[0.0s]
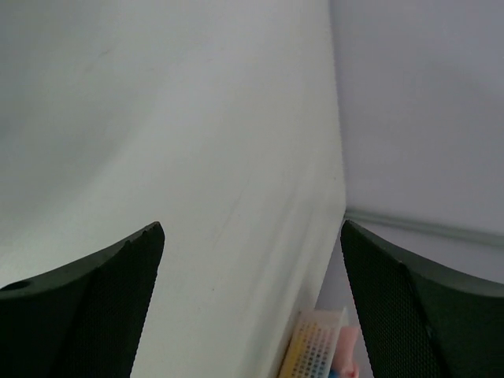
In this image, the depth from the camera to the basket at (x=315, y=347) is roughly 68.3 centimeters.
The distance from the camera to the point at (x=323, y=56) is 55.6 centimeters.
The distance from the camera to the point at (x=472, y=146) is 69.9 centimeters.
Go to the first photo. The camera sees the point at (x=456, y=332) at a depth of 6.5 centimeters.
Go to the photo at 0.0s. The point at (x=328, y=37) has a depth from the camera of 55.6 centimeters.
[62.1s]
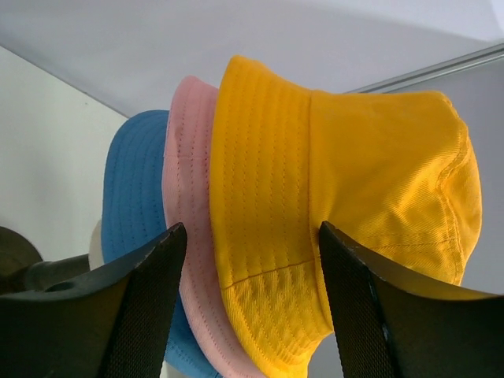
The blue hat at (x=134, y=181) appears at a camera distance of 18.0 centimeters.
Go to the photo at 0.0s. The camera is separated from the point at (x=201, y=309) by 36.6 centimeters.
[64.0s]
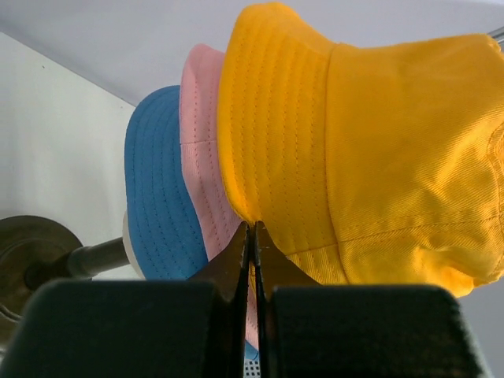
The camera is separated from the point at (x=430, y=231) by 14.2 centimeters.
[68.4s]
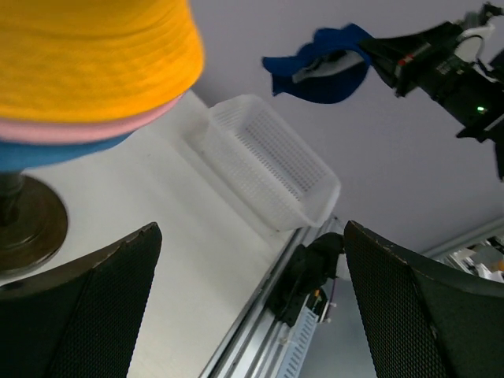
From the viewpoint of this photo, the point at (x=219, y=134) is 65.0 centimeters away.
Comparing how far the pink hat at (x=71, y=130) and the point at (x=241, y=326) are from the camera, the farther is the point at (x=241, y=326).
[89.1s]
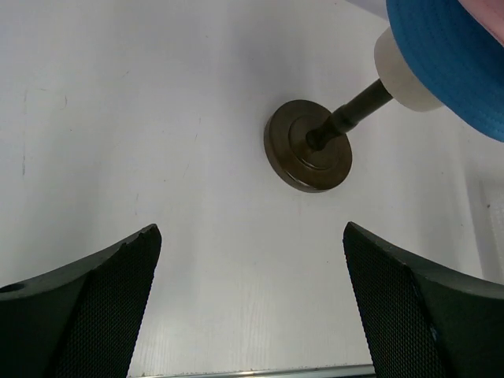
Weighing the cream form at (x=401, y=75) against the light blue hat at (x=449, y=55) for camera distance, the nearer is the light blue hat.
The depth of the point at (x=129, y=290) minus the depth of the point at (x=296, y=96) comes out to -41.7 centimeters.
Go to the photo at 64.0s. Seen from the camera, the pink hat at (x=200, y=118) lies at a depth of 15.1 centimeters.
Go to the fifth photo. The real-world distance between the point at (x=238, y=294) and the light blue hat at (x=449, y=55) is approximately 33.1 centimeters.
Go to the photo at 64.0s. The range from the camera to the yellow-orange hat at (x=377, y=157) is 14.7 centimeters.
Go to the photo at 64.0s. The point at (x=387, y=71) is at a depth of 16.1 centimeters.
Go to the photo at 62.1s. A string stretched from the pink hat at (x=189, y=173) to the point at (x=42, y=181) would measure 40.7 centimeters.
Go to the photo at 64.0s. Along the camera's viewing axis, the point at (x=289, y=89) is 15.4 centimeters out.
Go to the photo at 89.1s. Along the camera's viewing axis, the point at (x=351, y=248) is 13.7 centimeters out.
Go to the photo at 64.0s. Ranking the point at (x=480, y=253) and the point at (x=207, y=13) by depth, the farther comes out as the point at (x=207, y=13).
